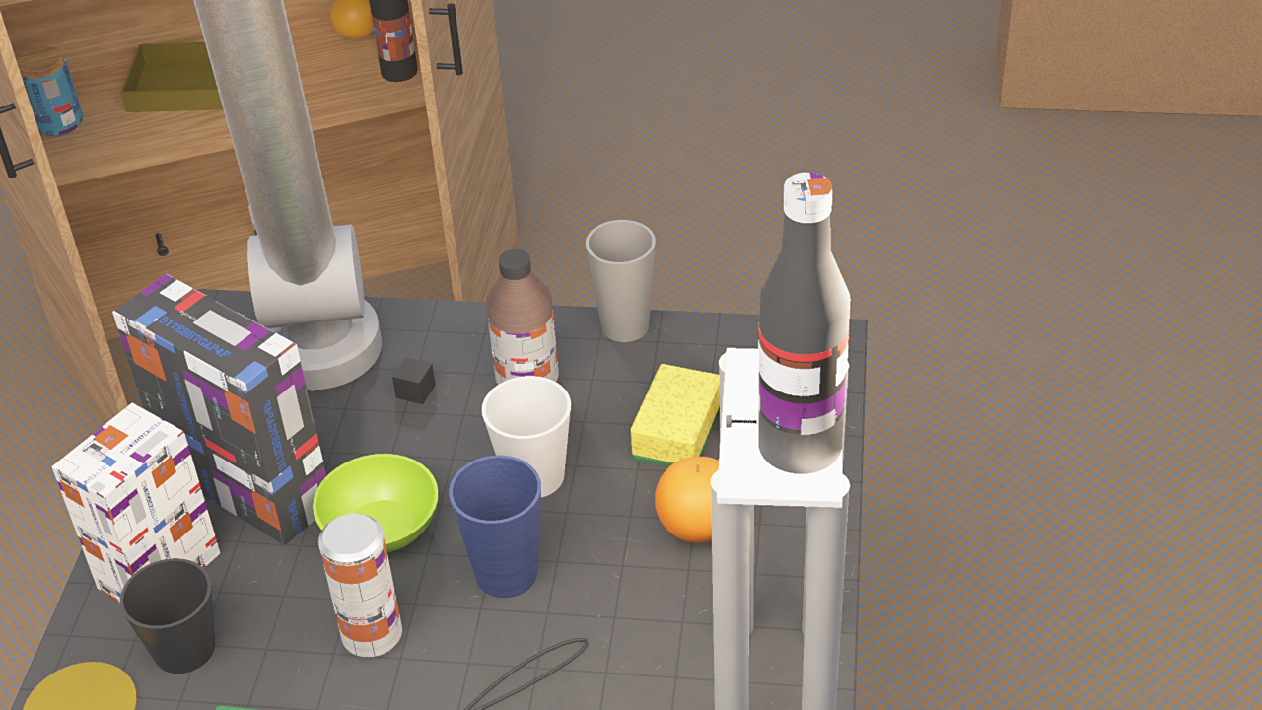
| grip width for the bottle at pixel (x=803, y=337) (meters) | 0.06 |
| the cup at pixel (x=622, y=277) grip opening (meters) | 0.06 |
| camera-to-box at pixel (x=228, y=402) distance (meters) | 1.56 |
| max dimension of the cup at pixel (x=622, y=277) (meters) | 0.12 |
